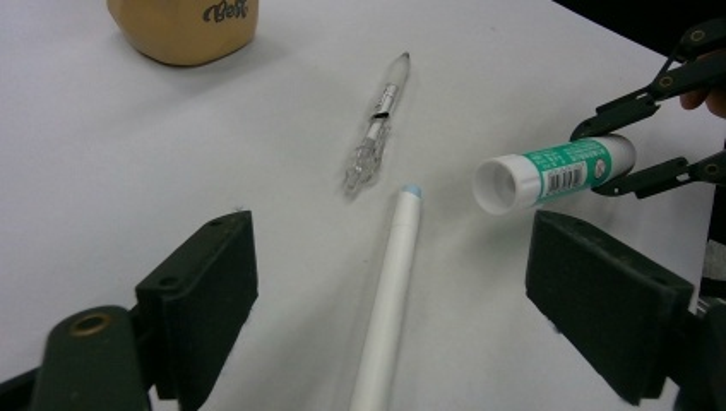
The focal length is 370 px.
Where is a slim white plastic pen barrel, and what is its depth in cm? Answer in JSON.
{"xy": [377, 369], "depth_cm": 13.6}
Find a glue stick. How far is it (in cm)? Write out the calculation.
Location: (523, 180)
Opposite edges: (548, 149), (560, 195)
Size in pixels = √((560 - 548)² + (195 - 149)²) = 48 px
Actual size ≈ 2.1 cm
Depth = focal length · actual size / size in pixels = 370 · 2.1 / 48 = 16.2 cm
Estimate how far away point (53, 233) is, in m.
0.146
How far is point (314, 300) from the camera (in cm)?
15.4
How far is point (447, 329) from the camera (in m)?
0.159
